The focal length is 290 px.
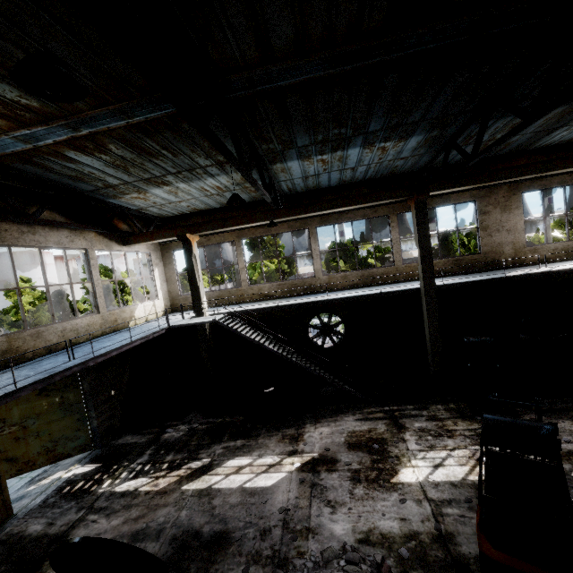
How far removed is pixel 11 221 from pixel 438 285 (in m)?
15.3

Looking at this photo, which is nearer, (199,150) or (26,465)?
(199,150)

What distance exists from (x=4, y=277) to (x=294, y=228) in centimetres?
7044

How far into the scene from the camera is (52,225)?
960 centimetres

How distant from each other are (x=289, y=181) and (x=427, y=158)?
615cm

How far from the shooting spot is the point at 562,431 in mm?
8141

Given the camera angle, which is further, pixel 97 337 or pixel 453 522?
pixel 97 337

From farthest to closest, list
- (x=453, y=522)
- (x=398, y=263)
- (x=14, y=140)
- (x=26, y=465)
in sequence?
(x=398, y=263)
(x=26, y=465)
(x=14, y=140)
(x=453, y=522)

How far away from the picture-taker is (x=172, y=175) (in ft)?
34.0

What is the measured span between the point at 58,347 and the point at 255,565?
8.79 metres

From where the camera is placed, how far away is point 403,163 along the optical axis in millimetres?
12773

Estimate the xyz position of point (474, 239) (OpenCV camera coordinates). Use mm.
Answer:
(18362, -4601, 28047)

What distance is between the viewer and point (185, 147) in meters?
8.46

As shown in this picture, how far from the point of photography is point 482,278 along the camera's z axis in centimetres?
1196

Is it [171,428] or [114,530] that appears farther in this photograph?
[171,428]

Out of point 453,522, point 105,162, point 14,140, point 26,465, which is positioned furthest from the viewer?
point 26,465

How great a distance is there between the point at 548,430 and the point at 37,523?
39.5 ft

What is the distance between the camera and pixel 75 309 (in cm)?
1056

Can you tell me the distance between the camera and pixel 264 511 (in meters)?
6.91

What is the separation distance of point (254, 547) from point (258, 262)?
26946 millimetres

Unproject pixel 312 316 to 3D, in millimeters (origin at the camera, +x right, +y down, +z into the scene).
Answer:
(1419, 1611, 15391)

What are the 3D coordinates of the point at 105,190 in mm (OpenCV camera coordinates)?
(-6892, -3659, 10891)

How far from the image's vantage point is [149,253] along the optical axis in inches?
607
